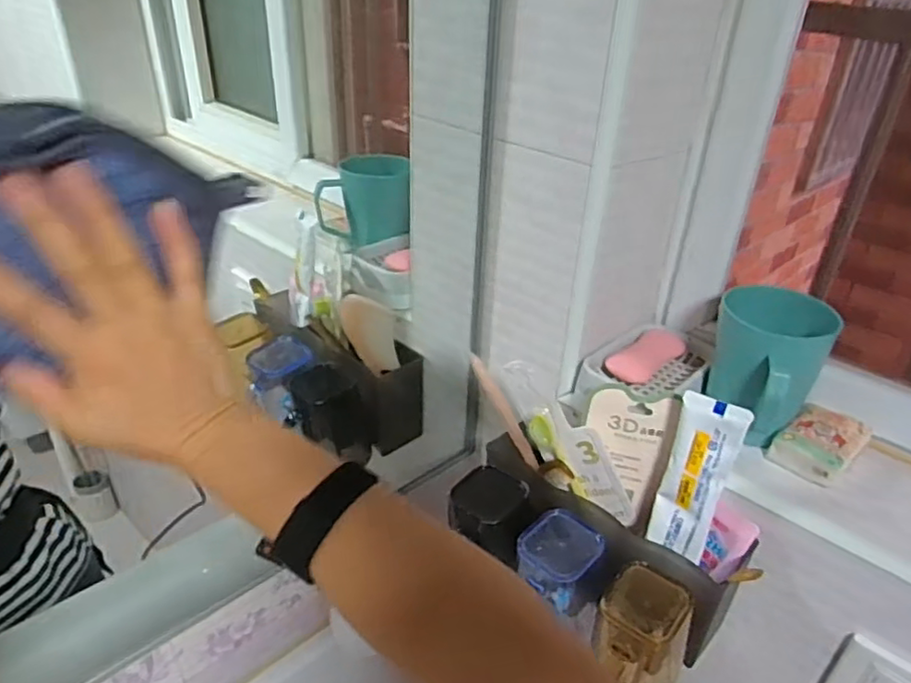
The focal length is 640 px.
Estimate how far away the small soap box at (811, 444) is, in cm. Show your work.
Edges: (786, 427), (852, 462)
Actual size ≈ 6.1 cm
Size in the image = √((852 − 786)² + (462 − 427)²) = 75 px
Distance from the camera = focal length × actual size / size in the image = 640 × 6.1 / 75 = 52.1 cm
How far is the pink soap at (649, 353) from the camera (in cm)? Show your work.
Edges: (613, 378), (678, 333)
Actual size ≈ 7.0 cm
Size in the image = √((678 − 613)² + (378 − 333)²) = 79 px
Distance from the camera = focal length × actual size / size in the image = 640 × 7.0 / 79 = 56.7 cm
